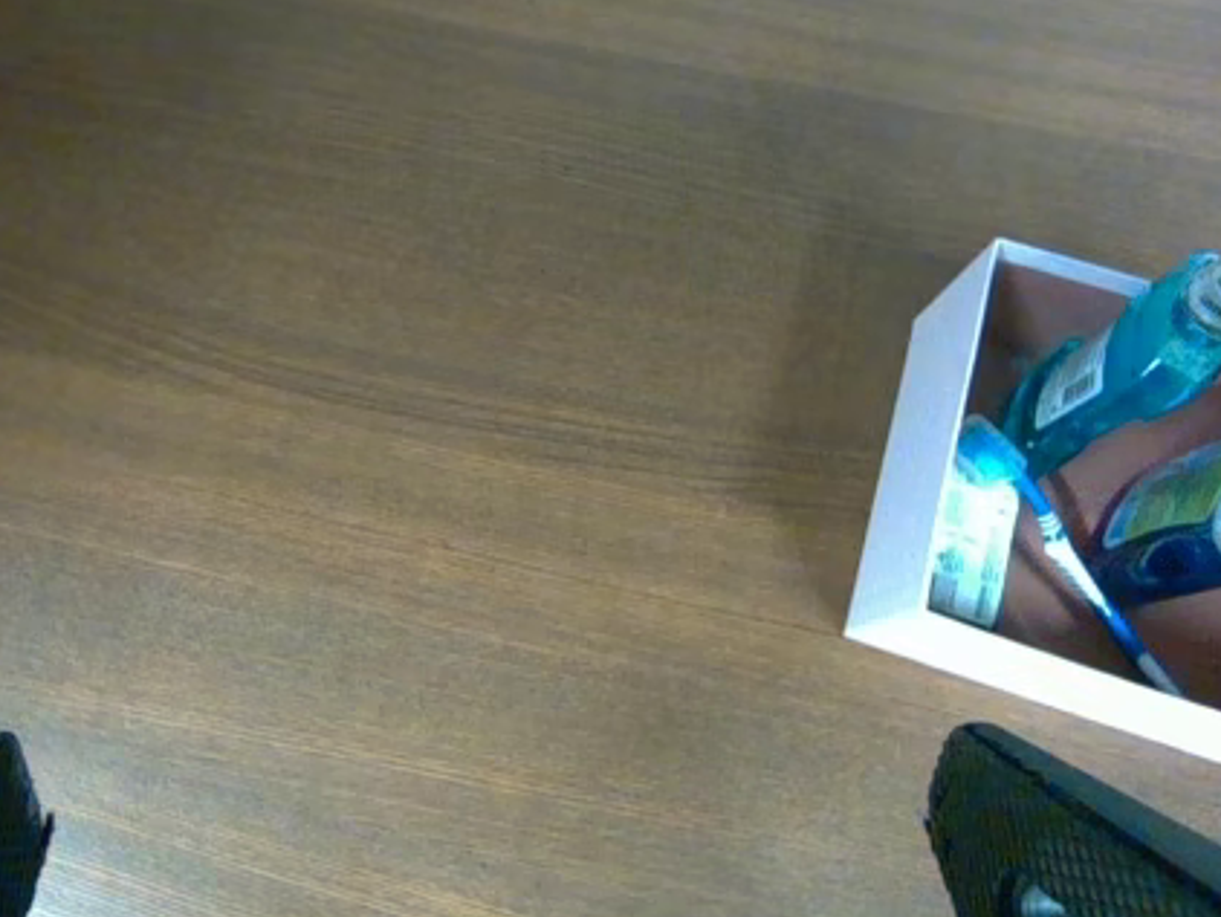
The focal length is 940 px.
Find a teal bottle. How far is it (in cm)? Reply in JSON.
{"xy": [1115, 377], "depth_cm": 41.3}
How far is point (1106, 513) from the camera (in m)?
0.50
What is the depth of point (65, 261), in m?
0.55
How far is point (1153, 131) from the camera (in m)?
0.57
